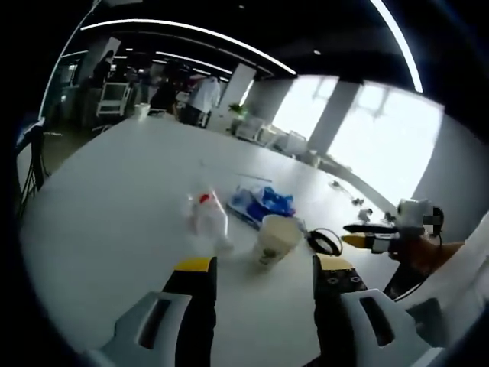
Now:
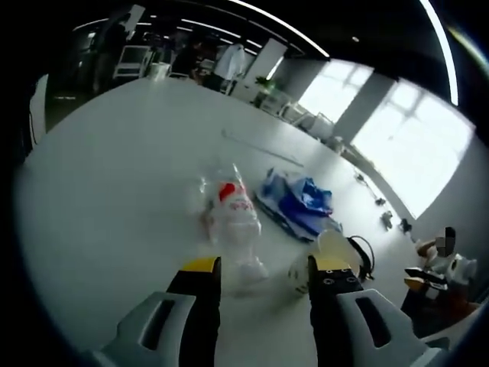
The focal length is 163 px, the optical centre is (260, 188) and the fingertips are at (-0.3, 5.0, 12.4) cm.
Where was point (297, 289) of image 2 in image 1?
[260, 261]
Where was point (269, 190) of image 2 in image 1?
[238, 200]
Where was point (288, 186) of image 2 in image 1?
[253, 196]
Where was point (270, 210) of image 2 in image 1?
[238, 213]
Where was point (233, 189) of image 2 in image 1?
[208, 198]
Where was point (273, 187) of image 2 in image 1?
[241, 198]
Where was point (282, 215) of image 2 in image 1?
[248, 216]
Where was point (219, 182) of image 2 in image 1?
[199, 194]
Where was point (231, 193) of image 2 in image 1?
[206, 200]
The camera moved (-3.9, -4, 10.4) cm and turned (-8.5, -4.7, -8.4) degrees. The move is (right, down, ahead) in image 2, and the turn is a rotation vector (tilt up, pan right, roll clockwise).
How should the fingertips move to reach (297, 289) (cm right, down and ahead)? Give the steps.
Same point in image 1: (260, 261)
Lens distortion: too large to triangulate
Estimated depth: about 16.8 cm
Right of the camera: about 4.5 cm
Down from the camera: about 12.3 cm
Offset = (right, down, depth) - fingertips = (4.5, 12.3, 16.8) - (-0.3, 5.0, 12.4) = (4.8, 7.3, 4.4) cm
Is that point where the fingertips would close? no
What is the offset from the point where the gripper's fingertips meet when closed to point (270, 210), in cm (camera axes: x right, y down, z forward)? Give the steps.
Same point in image 1: (238, 213)
Lens distortion: small
With the camera's turn undone = (238, 213) rotated by (8.5, 4.7, 8.4) degrees = (250, 186)
Shift in y = 186 - 210 = -24 px
Pixels from centre = 186 - 188 = -2 px
Depth = (focal length * move down - pixels from centre * move ahead) / shift = (163 * (-4) - (-2) * 10.4) / (-24) = (-652 - (-20.8)) / (-24) = -631.2 / (-24) = 26.3 cm
Right of the camera = (x - centre x) * depth / focal length = (270 - 260) * 26.3 / 163 = 1.6 cm
Down from the camera = (y - centre y) * depth / focal length = (210 - 188) * 26.3 / 163 = 3.5 cm
Offset = (right, down, depth) - fingertips = (1.6, 3.5, 26.3) - (-0.3, 5.0, 12.4) = (1.9, -1.5, 13.9) cm
Is that point where the fingertips would close? no
